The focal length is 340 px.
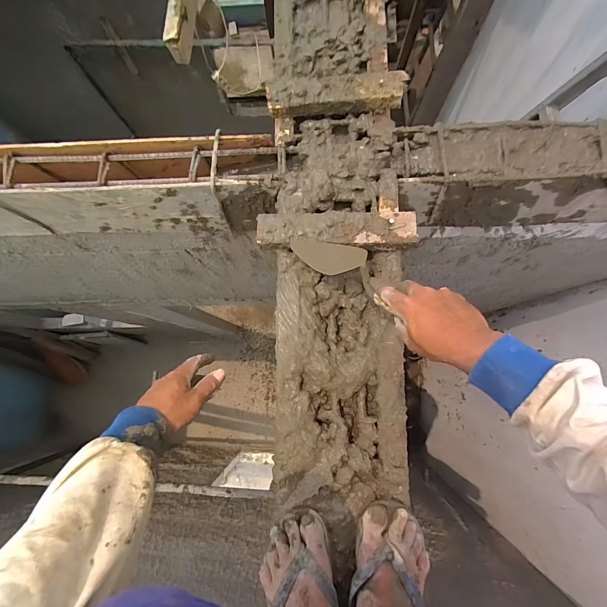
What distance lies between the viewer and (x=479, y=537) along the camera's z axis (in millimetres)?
1989

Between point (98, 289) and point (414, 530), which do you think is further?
point (98, 289)

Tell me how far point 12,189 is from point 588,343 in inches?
78.31

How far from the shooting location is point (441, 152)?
61.3cm

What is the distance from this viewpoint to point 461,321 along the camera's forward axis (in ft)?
1.284

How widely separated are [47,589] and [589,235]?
1.174 m

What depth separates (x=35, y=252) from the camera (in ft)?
3.207

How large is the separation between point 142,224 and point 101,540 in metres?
0.653

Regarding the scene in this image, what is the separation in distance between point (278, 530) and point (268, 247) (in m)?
0.449

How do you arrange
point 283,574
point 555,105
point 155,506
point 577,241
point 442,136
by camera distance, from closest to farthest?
point 283,574
point 442,136
point 577,241
point 555,105
point 155,506

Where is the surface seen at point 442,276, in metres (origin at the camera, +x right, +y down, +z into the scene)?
(0.532, -0.105, 1.307)

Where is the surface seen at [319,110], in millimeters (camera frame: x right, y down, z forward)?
(30, -362, 636)

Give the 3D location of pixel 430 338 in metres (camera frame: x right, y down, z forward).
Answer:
(0.149, 0.042, 0.401)

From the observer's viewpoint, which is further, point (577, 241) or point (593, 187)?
point (577, 241)

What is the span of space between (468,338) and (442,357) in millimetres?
35

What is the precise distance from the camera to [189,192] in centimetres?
65.0

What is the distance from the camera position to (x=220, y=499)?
7.740ft

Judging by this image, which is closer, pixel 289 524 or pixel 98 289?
pixel 289 524

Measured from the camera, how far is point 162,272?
3.971ft

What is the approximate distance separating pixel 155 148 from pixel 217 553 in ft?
6.282

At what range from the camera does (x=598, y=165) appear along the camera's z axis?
1.957ft

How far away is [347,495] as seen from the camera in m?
0.530

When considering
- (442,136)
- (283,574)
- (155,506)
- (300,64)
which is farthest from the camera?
(155,506)
